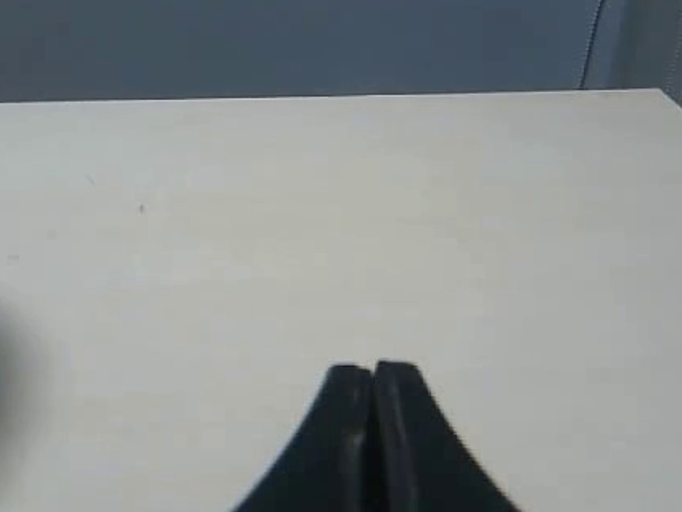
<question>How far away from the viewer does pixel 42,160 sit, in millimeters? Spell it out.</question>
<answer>five hundred seventy-six millimetres</answer>
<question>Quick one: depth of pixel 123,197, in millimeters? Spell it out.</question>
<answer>five hundred thirty-four millimetres</answer>
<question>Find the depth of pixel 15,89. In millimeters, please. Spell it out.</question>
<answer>eight hundred seventy-seven millimetres</answer>
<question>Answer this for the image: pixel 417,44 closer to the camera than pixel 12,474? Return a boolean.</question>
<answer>false</answer>
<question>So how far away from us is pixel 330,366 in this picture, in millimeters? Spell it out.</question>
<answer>four hundred four millimetres</answer>
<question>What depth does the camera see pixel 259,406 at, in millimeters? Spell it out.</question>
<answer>three hundred eighty-two millimetres</answer>
